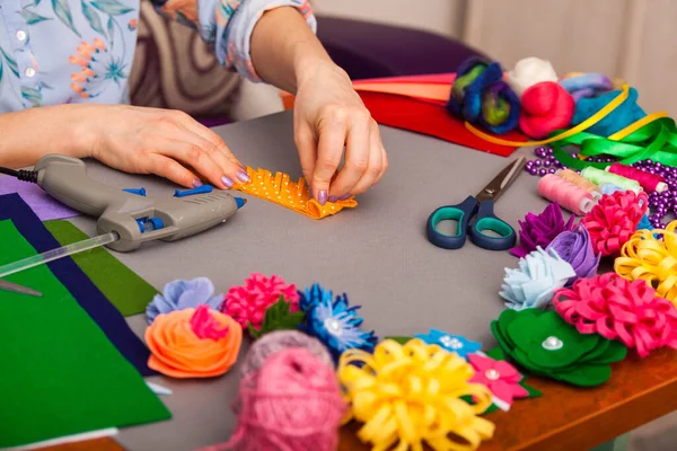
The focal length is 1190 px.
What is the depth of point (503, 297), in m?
1.079
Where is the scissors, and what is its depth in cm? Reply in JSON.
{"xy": [480, 214], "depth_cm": 120.8}
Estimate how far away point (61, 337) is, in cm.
98.2
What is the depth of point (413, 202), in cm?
126.3
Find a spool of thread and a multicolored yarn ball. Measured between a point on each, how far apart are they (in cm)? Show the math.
Spool of thread: pixel (640, 177), depth ≈ 130.7 cm
Multicolored yarn ball: pixel (280, 345), depth ≈ 87.8 cm
Offset across the image ≈ 40.1 cm
Depth offset = 130.7 - 87.8 = 42.9 cm
Total distance = sqrt(offset across the image^2 + depth offset^2) = sqrt(40.1^2 + 42.9^2) = 58.7 cm
